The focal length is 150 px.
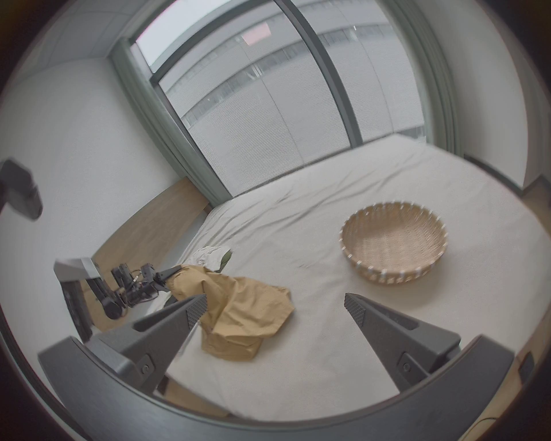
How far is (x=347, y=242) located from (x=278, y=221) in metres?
0.409

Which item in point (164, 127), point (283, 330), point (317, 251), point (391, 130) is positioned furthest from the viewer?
point (164, 127)

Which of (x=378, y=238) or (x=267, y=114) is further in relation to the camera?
(x=267, y=114)

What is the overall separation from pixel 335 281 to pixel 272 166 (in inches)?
49.40

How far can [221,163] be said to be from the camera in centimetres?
144.7

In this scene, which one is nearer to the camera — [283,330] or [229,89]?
[283,330]

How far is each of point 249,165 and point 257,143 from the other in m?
0.225

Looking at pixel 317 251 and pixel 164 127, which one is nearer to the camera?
pixel 317 251

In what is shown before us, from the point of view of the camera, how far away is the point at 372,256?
0.372 metres

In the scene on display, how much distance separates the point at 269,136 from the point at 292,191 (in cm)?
65.9

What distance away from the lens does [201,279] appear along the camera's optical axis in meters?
0.380

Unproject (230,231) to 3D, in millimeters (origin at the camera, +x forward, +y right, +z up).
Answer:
(946, -287, -68)

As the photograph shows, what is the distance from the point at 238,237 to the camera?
0.846m

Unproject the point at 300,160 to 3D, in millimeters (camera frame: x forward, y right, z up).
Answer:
(1333, 239, 563)

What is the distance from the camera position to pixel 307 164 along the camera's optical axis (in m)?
1.343

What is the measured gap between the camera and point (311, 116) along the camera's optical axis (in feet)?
3.613

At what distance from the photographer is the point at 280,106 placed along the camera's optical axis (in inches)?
42.59

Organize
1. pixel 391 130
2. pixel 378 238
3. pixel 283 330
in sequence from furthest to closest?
pixel 391 130, pixel 378 238, pixel 283 330

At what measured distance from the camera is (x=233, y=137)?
4.213ft

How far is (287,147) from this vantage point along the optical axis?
1.283 m

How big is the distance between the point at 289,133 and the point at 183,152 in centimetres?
101.9

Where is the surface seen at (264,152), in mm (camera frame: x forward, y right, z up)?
(1332, -101, 650)

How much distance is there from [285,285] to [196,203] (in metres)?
1.356
